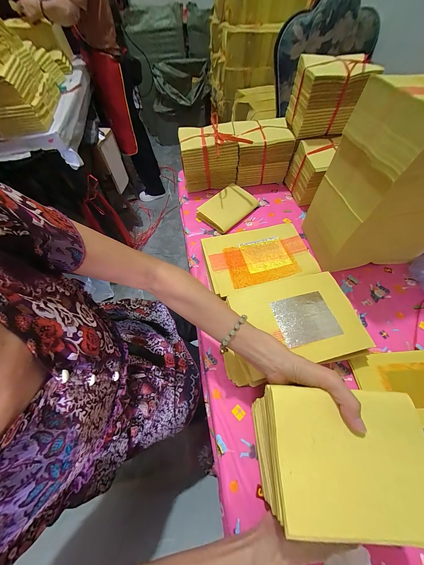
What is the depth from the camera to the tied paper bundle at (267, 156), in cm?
63.2
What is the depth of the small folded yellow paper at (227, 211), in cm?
59.9
